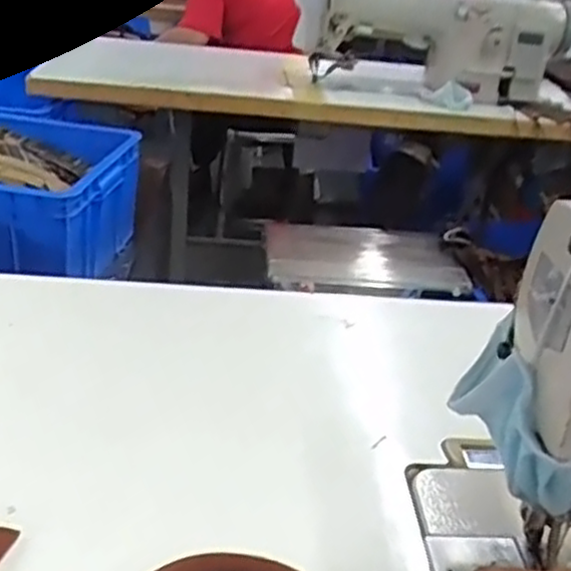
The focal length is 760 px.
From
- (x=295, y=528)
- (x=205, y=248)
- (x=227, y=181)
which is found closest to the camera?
(x=295, y=528)

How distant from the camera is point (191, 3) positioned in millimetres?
2023

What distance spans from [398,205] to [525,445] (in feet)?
4.577

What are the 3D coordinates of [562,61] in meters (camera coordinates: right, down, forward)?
(0.597, -0.482, 1.628)

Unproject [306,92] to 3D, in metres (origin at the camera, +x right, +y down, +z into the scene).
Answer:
(0.043, -0.396, 1.560)

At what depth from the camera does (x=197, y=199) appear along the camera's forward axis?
2.663 meters

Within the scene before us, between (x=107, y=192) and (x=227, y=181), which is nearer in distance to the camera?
(x=107, y=192)

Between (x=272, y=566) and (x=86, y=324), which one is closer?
(x=272, y=566)

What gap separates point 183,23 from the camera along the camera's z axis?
2030mm

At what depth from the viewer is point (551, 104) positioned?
1505mm

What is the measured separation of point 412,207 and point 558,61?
442 millimetres

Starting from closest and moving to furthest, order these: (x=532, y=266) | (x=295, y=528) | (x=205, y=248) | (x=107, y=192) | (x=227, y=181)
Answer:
1. (x=532, y=266)
2. (x=295, y=528)
3. (x=107, y=192)
4. (x=205, y=248)
5. (x=227, y=181)

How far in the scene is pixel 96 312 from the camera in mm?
701

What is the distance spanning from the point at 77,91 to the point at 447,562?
1.240 m

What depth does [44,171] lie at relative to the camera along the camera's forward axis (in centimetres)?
122.5

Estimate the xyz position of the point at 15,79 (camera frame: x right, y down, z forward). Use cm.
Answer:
(-49.3, -37.6, 139.1)

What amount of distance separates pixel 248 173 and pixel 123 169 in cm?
171.1

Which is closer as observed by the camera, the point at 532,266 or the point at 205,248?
the point at 532,266

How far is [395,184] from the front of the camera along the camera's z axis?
1739 millimetres

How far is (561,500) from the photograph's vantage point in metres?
0.379

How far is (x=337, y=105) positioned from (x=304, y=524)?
46.21 inches

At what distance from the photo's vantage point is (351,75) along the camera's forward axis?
5.330 ft

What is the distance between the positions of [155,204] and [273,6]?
0.593 metres
